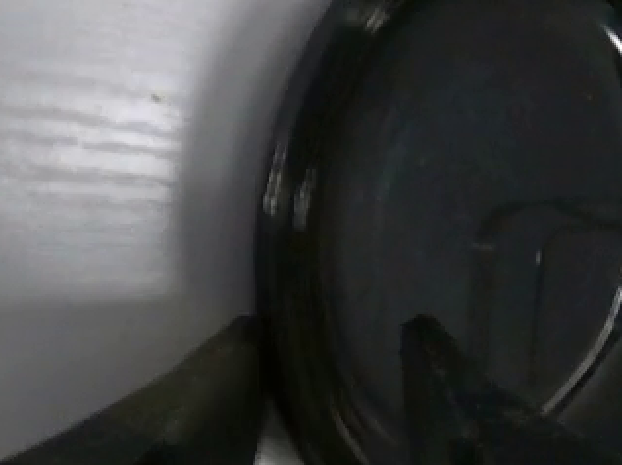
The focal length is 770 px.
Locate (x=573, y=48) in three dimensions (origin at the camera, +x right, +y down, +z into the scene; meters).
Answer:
(0.062, -0.043, 0.176)

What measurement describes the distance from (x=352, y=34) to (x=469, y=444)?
0.259 ft

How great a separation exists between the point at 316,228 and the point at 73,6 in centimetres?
5.5

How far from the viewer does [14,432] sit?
12.4cm

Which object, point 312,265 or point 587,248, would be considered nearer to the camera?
point 312,265

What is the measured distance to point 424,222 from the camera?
0.525ft

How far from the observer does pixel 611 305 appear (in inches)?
7.82

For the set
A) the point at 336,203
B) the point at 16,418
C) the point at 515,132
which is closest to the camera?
the point at 16,418

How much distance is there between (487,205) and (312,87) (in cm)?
5.7

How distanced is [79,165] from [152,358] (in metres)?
0.035

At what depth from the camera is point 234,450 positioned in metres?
0.128

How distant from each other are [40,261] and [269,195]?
3.8 centimetres

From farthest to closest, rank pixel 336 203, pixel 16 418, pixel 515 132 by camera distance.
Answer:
1. pixel 515 132
2. pixel 336 203
3. pixel 16 418

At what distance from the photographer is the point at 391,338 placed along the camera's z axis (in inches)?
6.27

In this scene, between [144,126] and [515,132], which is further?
[515,132]

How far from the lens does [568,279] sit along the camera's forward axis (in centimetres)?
18.8

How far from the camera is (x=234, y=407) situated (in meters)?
0.125

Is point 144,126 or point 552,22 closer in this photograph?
point 144,126

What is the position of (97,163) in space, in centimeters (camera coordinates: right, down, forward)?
(-3.4, -1.1, 12.5)

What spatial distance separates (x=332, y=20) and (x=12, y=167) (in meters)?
0.057

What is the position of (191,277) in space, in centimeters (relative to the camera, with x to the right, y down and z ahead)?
(-2.1, 0.8, 13.7)

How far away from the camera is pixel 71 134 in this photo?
0.402 feet

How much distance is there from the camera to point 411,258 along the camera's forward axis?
6.27 inches
